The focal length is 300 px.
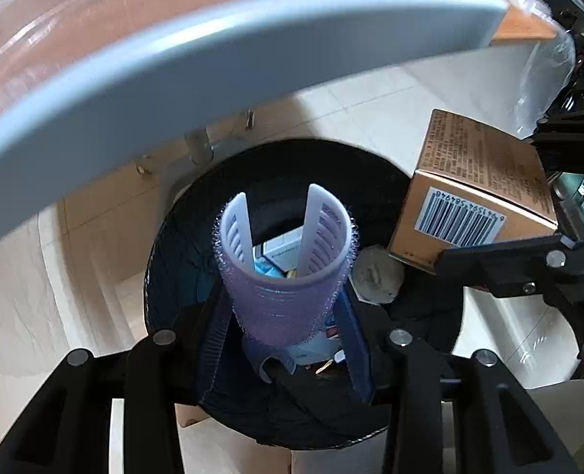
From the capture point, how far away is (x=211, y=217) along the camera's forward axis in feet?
0.784

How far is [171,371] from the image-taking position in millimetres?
66

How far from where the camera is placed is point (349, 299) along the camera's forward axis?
0.095 metres

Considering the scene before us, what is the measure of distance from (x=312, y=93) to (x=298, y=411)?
115.1 centimetres

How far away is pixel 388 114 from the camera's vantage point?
3.584 ft

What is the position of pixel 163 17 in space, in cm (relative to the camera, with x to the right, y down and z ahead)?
(-5.4, -9.2, 9.1)

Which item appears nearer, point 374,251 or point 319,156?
point 319,156

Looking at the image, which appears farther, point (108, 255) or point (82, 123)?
point (108, 255)

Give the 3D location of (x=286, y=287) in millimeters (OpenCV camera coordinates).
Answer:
(-1, 13, 75)

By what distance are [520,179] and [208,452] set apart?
993mm

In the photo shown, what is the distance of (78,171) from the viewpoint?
7.5 cm

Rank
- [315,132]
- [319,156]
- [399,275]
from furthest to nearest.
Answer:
[315,132] > [399,275] > [319,156]

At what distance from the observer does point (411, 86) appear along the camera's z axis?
3.812 feet

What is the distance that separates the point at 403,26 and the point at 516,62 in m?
0.314

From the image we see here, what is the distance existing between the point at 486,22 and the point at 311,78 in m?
0.114

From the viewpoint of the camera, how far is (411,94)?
1.142 metres

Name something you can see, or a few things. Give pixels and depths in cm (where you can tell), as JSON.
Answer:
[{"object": "purple hair roller", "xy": [284, 273]}, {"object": "black-lined trash bin", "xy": [187, 244], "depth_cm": 22.5}]

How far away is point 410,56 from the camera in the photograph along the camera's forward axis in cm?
10.7
